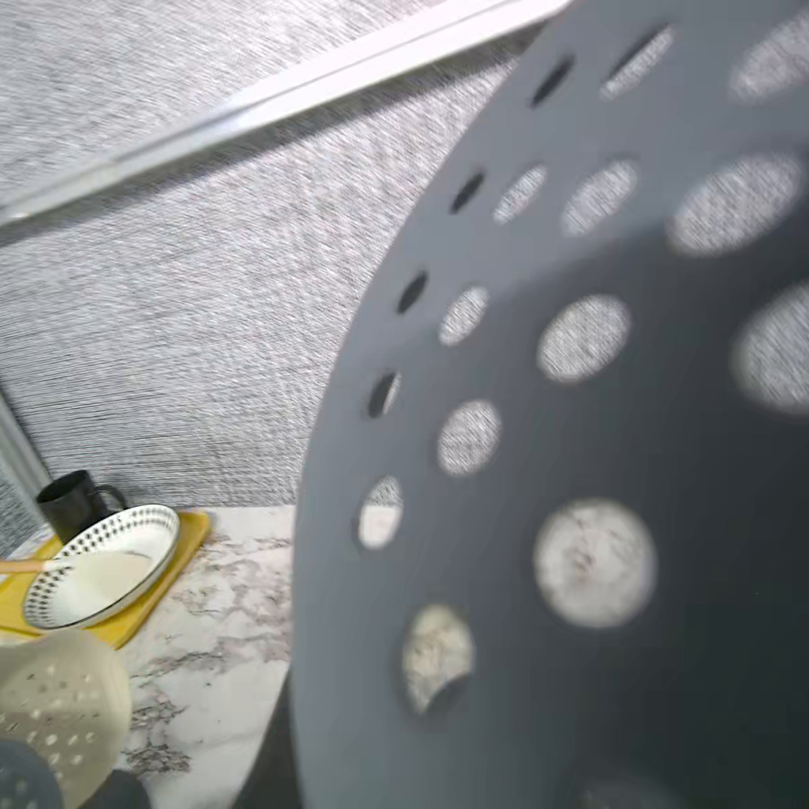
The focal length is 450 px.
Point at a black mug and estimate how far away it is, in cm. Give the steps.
Pixel: (71, 501)
Endpoints: (65, 474), (94, 524)
Size in the image = √((94 − 65)² + (524 − 474)²) = 58 px
Actual size ≈ 9.8 cm
Depth = focal length × actual size ÷ size in the image = 450 × 9.8 ÷ 58 = 76.0 cm
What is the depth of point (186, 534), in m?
0.681
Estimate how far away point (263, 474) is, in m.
0.714
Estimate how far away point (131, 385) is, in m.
0.724
